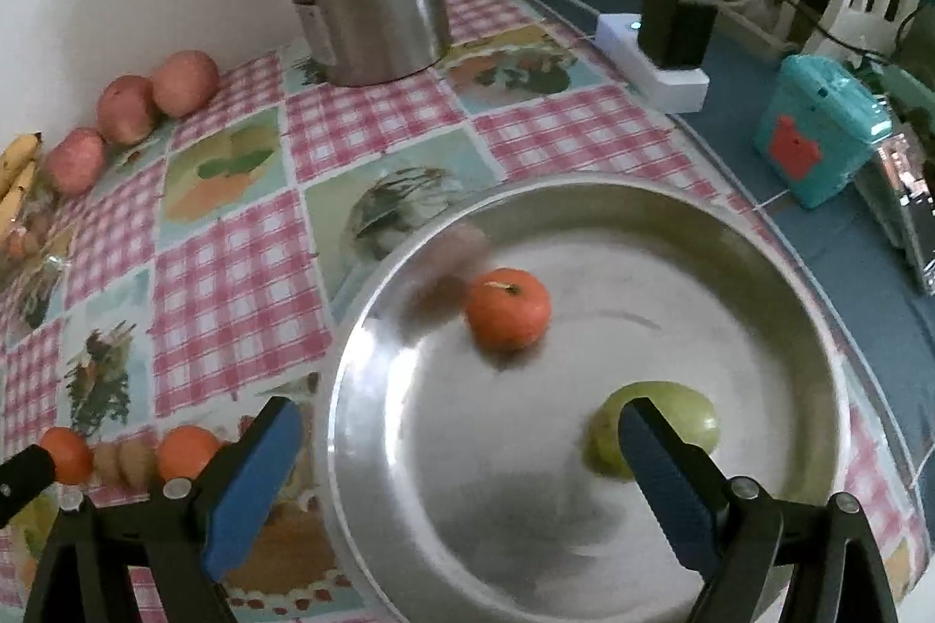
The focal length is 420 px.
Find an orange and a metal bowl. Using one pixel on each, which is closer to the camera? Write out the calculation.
Orange: pixel (506, 308), depth ≈ 16.8 cm
Metal bowl: pixel (532, 575), depth ≈ 13.8 cm
Comparison: 13.8 < 16.8
Closer: metal bowl
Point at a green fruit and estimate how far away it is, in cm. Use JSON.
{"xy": [690, 413], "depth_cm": 13.1}
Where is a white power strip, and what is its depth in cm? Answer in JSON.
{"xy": [675, 91], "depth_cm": 24.4}
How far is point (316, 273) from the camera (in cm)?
21.9
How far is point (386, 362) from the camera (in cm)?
17.7
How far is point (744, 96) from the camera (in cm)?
26.8
